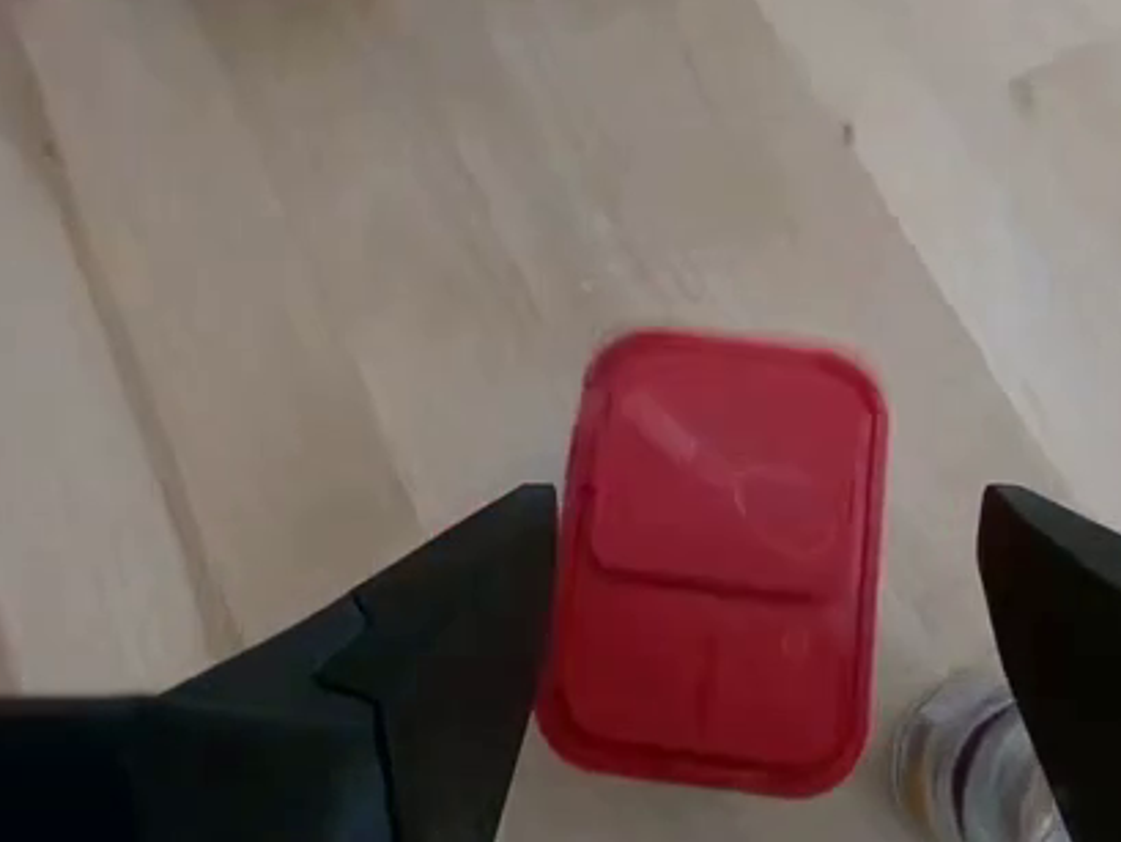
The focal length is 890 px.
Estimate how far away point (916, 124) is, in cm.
23.9
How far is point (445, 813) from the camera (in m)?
0.070
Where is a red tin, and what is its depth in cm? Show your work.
Pixel: (716, 552)
Edge pixels: (694, 784), (749, 338)
Size in the image = sqrt((749 - 694)^2 + (784 - 338)^2) = 449 px
Real size ≈ 6.4 cm
Depth = focal length * real size / size in the image = 890 * 6.4 / 449 = 12.7 cm
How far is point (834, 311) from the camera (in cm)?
22.4
